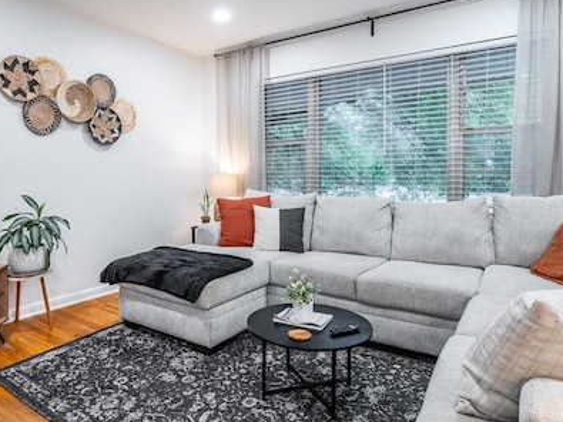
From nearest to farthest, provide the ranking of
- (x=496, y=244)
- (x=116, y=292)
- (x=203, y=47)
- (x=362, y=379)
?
(x=362, y=379) < (x=496, y=244) < (x=116, y=292) < (x=203, y=47)

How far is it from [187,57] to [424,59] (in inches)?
101

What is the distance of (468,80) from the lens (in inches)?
141

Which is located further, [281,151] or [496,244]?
[281,151]

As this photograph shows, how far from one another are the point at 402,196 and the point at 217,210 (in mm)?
1772

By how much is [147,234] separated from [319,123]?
7.07 feet

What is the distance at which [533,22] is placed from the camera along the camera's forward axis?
10.5ft

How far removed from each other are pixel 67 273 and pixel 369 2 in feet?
11.5

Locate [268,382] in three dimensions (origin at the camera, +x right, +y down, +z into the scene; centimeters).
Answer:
(-8, 90, 222)

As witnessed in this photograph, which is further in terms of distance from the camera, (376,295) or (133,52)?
(133,52)

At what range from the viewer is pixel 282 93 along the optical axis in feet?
14.6

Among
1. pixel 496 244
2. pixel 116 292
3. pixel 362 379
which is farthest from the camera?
pixel 116 292

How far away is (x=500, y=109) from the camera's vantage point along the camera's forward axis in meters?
3.48

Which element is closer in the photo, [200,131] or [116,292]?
[116,292]

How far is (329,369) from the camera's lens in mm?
2382

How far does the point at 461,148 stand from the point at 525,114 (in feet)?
1.70

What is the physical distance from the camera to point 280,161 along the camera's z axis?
454cm

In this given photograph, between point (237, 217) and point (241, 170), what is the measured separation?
3.83ft

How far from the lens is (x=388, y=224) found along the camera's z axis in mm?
3324

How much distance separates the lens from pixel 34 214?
9.93 ft

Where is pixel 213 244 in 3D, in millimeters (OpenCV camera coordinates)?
(-632, 293, 3634)

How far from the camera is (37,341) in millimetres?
2637

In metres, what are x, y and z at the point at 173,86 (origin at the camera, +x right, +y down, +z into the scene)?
(-1.23, -1.41, 4.37)
